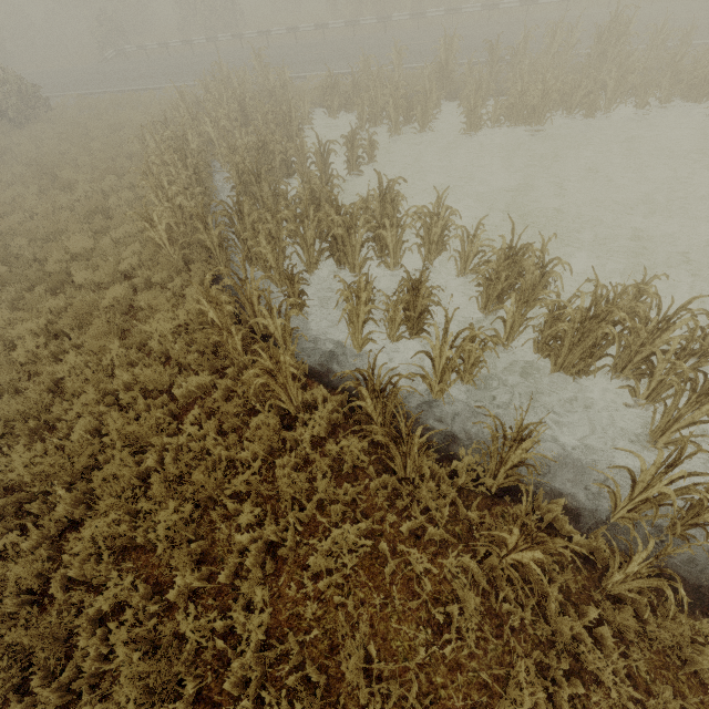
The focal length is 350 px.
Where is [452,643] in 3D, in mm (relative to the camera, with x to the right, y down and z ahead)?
(1009, 2970, 3648)

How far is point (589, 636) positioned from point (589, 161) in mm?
12564

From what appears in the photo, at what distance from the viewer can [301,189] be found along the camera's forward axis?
9164mm

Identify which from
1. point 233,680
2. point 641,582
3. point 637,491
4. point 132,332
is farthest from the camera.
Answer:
point 132,332

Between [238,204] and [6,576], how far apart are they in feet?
22.9

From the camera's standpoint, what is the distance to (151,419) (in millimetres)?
5762

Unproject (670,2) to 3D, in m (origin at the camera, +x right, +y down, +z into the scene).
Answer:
(16.63, -18.49, 18.64)

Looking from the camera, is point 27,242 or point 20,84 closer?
point 27,242

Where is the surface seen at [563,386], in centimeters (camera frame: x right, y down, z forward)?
(353, 53, 600)

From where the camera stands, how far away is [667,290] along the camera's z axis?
7.37 meters

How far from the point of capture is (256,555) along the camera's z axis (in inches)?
175

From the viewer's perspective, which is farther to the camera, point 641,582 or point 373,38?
point 373,38

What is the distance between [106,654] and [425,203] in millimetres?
11469

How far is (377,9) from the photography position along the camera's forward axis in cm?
2277

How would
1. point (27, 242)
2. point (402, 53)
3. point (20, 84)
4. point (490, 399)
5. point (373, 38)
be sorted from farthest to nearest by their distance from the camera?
point (373, 38) → point (20, 84) → point (402, 53) → point (27, 242) → point (490, 399)

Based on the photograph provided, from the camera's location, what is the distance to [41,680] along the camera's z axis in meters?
3.97

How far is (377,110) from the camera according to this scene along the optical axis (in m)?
13.1

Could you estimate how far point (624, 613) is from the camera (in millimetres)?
3578

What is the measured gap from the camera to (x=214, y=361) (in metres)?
6.62

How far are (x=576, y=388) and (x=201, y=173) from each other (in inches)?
400

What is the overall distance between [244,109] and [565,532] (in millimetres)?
15298

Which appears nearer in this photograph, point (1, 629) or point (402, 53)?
point (1, 629)

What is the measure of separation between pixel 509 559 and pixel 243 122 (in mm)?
15380
